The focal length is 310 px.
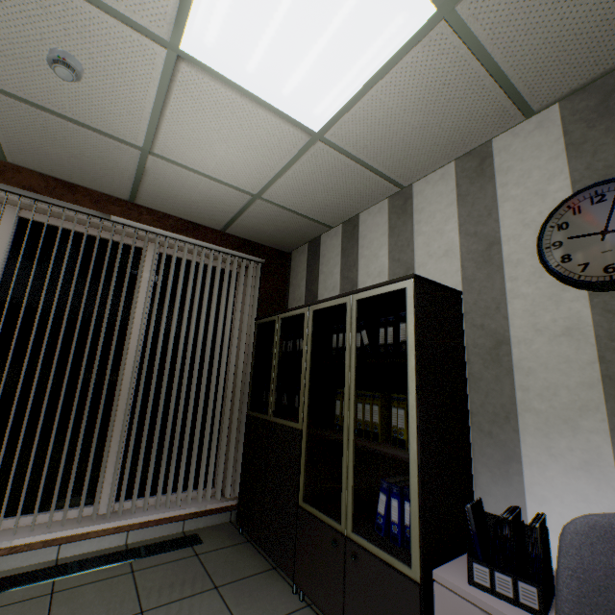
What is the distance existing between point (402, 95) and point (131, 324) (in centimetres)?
295

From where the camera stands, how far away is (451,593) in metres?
1.40

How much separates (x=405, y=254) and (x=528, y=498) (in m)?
1.84

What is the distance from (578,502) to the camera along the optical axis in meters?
1.51

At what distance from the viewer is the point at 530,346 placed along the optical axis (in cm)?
179

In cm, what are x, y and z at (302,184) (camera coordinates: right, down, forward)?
(-5, -113, 281)

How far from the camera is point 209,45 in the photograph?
167cm

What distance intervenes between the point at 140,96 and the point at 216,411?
2.88 metres

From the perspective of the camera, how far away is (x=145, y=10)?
152 centimetres

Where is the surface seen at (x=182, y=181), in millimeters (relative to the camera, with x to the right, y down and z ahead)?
(-1171, -1180, 2871)

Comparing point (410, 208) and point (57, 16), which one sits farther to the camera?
point (410, 208)

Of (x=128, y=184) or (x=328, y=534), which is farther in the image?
(x=128, y=184)

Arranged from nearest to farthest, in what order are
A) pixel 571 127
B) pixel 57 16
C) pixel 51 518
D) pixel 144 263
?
pixel 57 16 → pixel 571 127 → pixel 51 518 → pixel 144 263

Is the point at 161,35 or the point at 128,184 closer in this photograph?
the point at 161,35

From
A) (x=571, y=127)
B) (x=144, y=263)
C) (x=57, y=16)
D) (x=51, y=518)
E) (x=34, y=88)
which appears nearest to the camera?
(x=57, y=16)

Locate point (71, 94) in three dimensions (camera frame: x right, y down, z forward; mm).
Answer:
(-1551, -1399, 2021)

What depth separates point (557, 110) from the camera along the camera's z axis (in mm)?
1892

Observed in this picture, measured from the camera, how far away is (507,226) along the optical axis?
6.60ft

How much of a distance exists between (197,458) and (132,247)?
7.91ft

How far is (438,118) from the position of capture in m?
2.04

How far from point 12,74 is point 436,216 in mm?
3006

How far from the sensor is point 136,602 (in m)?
2.12

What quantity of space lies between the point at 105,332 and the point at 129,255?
2.88 ft
